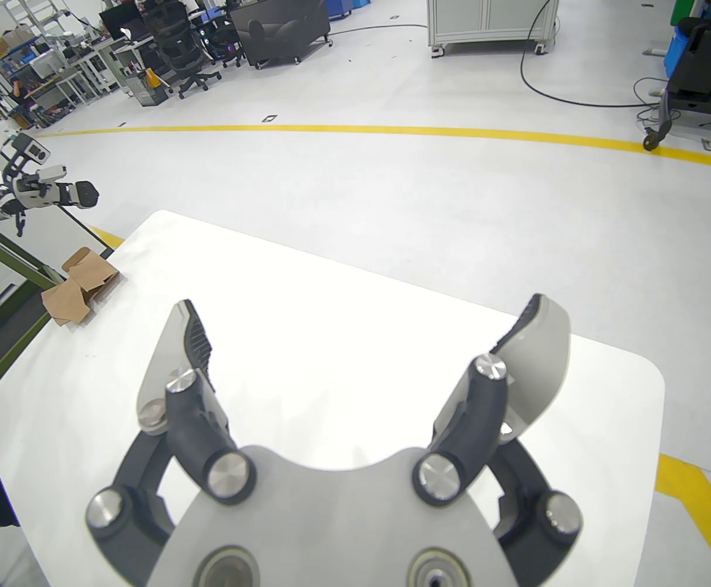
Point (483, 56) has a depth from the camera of 86 inches.
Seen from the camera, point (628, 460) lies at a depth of 10 inches.
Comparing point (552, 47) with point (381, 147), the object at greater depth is point (552, 47).
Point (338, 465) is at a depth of 13 inches.
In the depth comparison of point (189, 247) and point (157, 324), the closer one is point (157, 324).
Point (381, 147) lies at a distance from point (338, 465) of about 71 inches.
